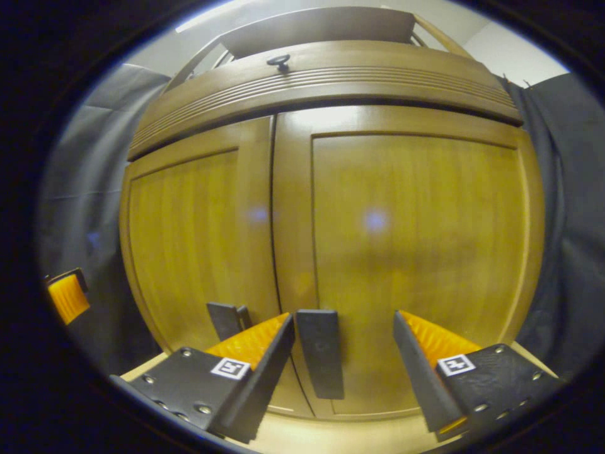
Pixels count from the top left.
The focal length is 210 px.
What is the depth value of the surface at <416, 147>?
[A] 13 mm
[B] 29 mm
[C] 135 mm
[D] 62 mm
C
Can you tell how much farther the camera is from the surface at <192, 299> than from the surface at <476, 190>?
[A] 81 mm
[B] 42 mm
A
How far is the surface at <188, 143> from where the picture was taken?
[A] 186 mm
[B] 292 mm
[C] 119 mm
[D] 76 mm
A
